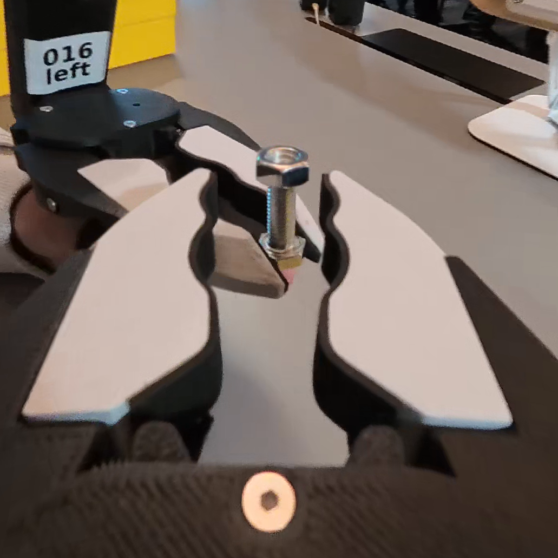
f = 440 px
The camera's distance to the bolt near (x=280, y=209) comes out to 0.14 m.
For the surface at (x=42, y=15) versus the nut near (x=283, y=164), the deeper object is the surface at (x=42, y=15).
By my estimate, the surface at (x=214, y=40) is 0.60 m from the camera.
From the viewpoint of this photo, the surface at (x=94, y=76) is 0.21 m away.
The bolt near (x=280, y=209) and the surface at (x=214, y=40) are 0.58 m apart.
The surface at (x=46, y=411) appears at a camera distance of 0.07 m.
